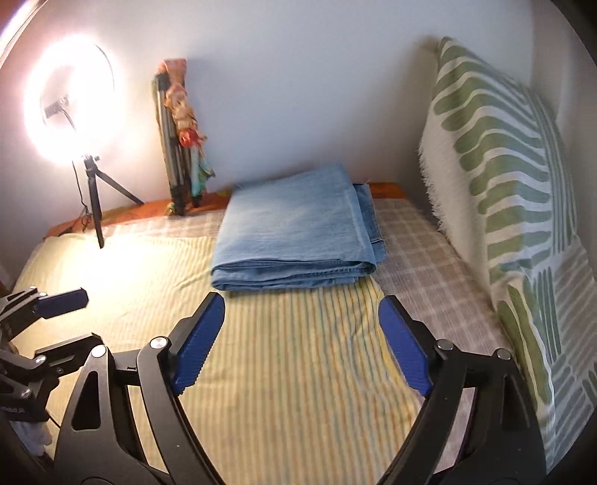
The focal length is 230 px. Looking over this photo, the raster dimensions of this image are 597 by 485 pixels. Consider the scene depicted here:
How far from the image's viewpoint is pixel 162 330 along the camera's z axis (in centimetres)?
25.7

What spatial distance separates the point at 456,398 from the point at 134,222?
0.590 metres

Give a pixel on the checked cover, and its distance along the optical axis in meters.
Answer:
(418, 254), 0.375 meters

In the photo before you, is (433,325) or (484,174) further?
(484,174)

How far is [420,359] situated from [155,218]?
534 mm

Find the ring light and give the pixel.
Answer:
(67,97)

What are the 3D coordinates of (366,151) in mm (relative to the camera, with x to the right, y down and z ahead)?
(158, -208, 517)

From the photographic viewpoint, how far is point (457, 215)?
381mm

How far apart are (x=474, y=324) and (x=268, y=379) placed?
0.309 m

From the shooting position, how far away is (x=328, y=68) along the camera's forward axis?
0.372 metres

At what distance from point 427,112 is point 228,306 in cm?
60.3

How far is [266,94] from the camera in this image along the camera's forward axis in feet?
1.293

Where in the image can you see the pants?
(299, 231)

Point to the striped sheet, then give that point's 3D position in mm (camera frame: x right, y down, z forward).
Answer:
[280, 373], at (-23, 155, 227)

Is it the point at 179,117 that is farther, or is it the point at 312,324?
the point at 179,117

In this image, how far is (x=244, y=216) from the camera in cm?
39.3

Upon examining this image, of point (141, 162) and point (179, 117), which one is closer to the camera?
point (179, 117)

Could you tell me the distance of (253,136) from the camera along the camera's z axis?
0.451 m

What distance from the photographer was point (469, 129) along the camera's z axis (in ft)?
1.060

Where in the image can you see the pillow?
(504,168)

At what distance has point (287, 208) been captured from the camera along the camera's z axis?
1.307ft

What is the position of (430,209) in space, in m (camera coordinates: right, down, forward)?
(0.292, -0.061, 0.458)
